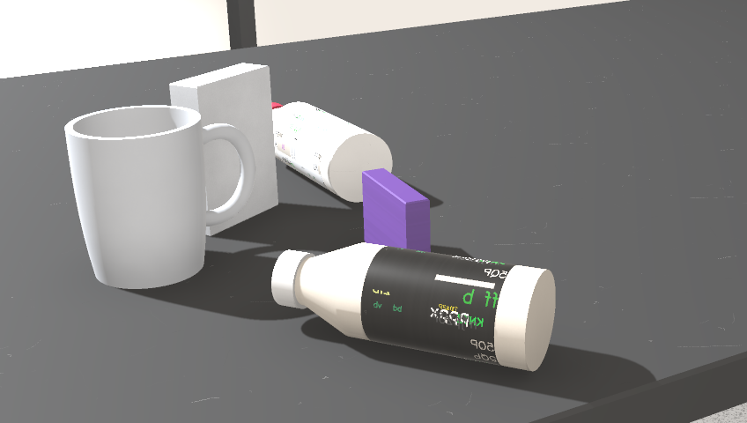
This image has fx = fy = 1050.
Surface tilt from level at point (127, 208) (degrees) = 87 deg
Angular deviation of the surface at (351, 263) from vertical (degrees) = 56 deg
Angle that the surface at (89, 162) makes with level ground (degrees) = 89 deg
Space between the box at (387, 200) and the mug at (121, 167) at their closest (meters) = 0.069 m
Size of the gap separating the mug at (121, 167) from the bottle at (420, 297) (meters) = 0.082 m
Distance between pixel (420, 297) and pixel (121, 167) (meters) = 0.195 m
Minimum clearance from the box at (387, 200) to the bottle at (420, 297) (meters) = 0.045 m
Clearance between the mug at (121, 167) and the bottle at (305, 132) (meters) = 0.073 m
